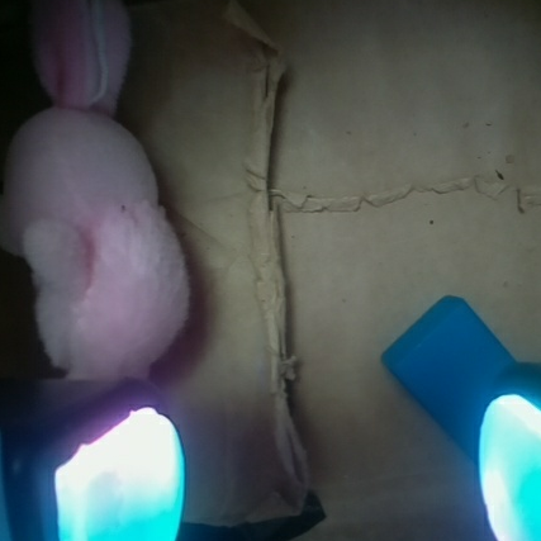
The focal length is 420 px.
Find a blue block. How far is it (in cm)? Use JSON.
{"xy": [446, 352], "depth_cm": 12.1}
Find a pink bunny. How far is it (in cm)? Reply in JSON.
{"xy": [93, 252], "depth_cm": 8.8}
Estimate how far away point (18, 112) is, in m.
0.117
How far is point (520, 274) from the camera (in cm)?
13.0
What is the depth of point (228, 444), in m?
0.122
